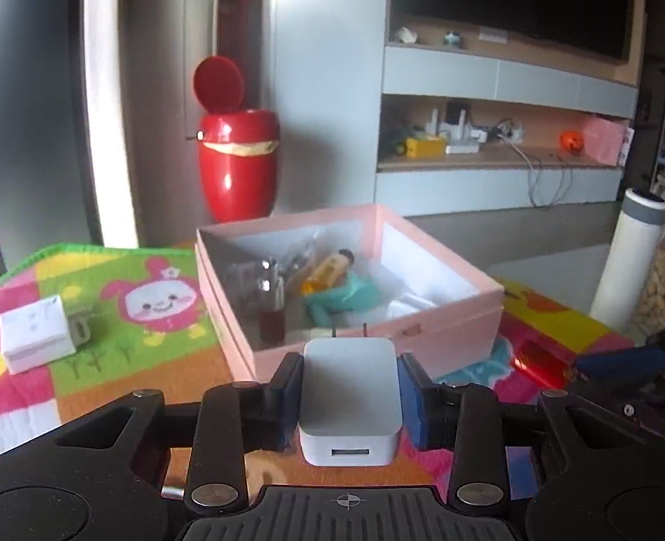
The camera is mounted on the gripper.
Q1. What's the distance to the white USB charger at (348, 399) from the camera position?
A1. about 13.2 cm

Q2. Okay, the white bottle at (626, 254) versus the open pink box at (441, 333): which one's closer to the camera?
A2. the open pink box

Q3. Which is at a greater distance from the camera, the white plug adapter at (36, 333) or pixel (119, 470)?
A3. the white plug adapter at (36, 333)

